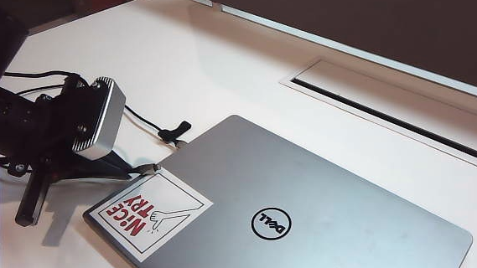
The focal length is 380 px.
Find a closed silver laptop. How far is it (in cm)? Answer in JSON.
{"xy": [283, 233], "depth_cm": 37.4}
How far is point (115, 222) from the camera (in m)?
0.387
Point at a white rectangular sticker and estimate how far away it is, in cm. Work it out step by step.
Pixel: (151, 213)
Opposite edges: (113, 237), (182, 181)
Span in the image = sqrt((182 - 113)**2 + (237 - 181)**2) = 89 px
Actual span ~ 9.1 cm
Depth = focal length * actual span / span in the image = 380 * 9.1 / 89 = 38.9 cm
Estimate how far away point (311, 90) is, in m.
0.609
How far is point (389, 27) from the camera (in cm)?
60.8
